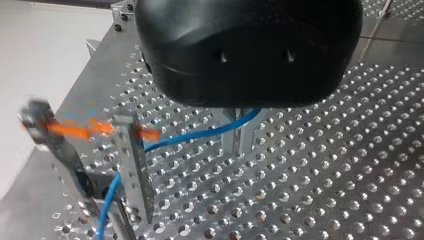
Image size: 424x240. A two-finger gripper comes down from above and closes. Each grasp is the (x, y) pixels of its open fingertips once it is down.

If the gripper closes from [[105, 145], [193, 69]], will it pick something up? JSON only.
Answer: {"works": false, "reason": "misses"}

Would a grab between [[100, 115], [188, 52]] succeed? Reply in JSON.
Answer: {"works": false, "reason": "misses"}

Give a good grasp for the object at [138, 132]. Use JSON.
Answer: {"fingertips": [[107, 156], [171, 197]]}

